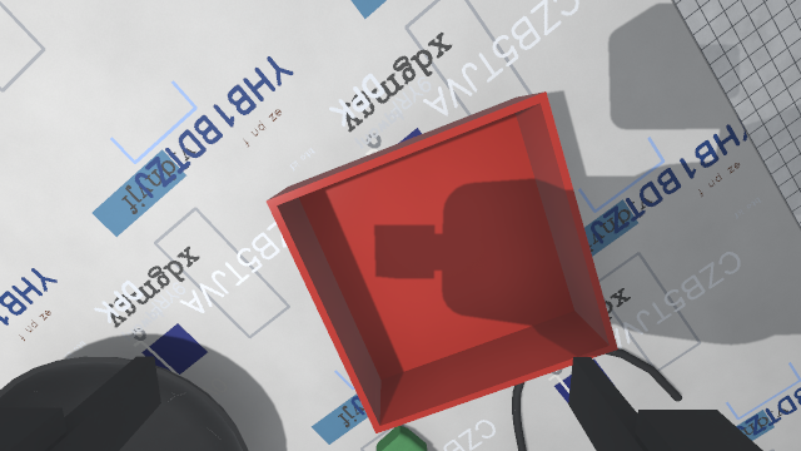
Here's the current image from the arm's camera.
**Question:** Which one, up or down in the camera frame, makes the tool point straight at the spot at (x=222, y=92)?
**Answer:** It's up.

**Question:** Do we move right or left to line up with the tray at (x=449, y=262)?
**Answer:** The tray? right.

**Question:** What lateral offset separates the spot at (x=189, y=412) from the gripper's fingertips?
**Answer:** Estimate: 0.120 m to the left.

